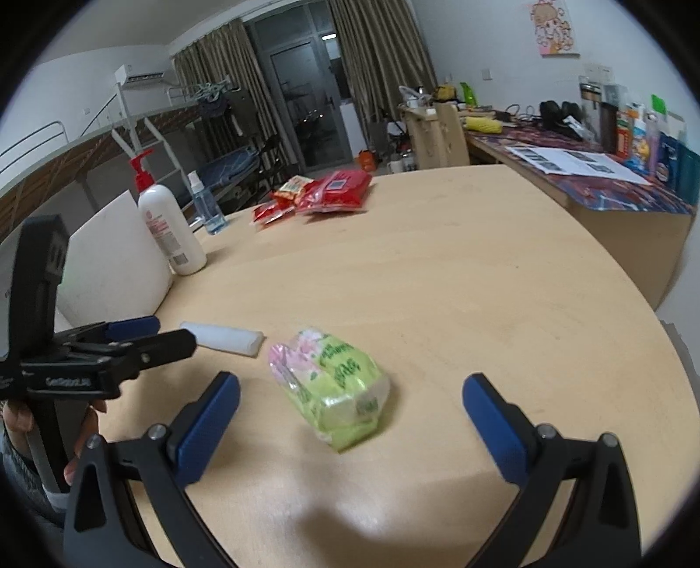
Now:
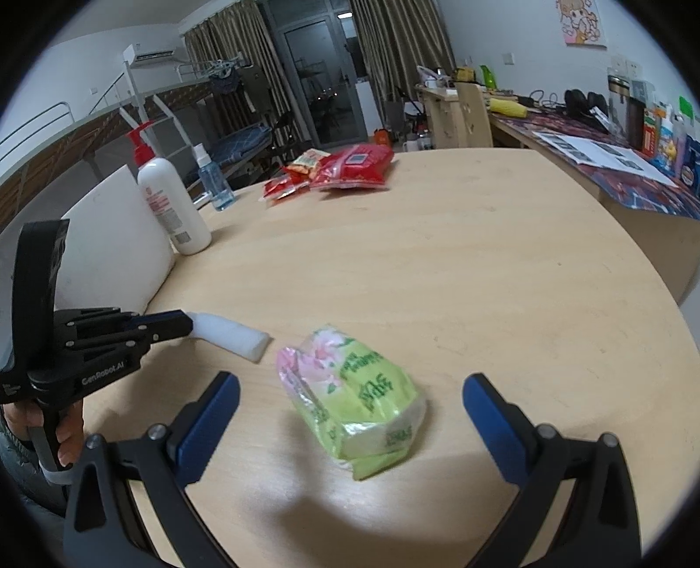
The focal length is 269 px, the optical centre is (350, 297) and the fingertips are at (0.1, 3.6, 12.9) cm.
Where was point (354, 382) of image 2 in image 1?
[330, 366]
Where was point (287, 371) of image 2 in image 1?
[277, 363]
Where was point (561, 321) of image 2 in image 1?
[518, 315]
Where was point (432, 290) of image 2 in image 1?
[399, 296]
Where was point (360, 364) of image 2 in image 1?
[334, 352]
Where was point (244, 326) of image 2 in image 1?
[239, 329]
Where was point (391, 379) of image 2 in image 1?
[359, 362]
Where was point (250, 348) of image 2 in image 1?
[246, 345]
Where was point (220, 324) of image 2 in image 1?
[218, 331]
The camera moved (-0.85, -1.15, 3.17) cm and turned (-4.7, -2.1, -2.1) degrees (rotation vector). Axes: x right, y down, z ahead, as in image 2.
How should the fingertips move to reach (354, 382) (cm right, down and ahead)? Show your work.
Match in image 1: (330, 366)
Lens distortion: small
With the camera's turn undone = (330, 366) rotated by (4.7, 2.1, 2.1) degrees = (338, 342)
Parallax in y = 342 - 382 = -40 px
Pixels from centre = 342 - 297 = 45 px
Depth = (focal length * move down - pixels from centre * move ahead) / parallax = (269 * (-1.15) - 45 * 3.17) / (-40) = (-309.35 - 142.65) / (-40) = -452 / (-40) = 11.3 cm
Right of the camera = (x - centre x) * depth / focal length = (354 - 350) * 11.3 / 269 = 0.2 cm
Down from the camera = (y - centre y) * depth / focal length = (382 - 297) * 11.3 / 269 = 3.6 cm
Offset = (right, down, depth) - fingertips = (0.2, 3.6, 11.3) - (0.1, 3.6, 12.9) = (0.1, 0.0, -1.6) cm
Would closing now pinch that exact spot? yes
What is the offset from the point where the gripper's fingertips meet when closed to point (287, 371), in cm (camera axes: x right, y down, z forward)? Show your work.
Match in image 1: (277, 363)
Lens distortion: small
With the camera's turn undone = (277, 363) rotated by (4.7, 2.1, 2.1) degrees = (287, 337)
Parallax in y = 337 - 371 = -34 px
Pixels from centre = 337 - 297 = 40 px
Depth = (focal length * move down - pixels from centre * move ahead) / parallax = (269 * (-1.15) - 40 * 3.17) / (-34) = (-309.35 - 126.8) / (-34) = -436.15 / (-34) = 12.8 cm
Right of the camera ~ -3.1 cm
Down from the camera ~ 3.7 cm
Offset = (right, down, depth) - fingertips = (-3.1, 3.7, 12.8) - (0.1, 3.6, 12.9) = (-3.2, 0.1, -0.1) cm
Would closing now pinch that exact spot? maybe
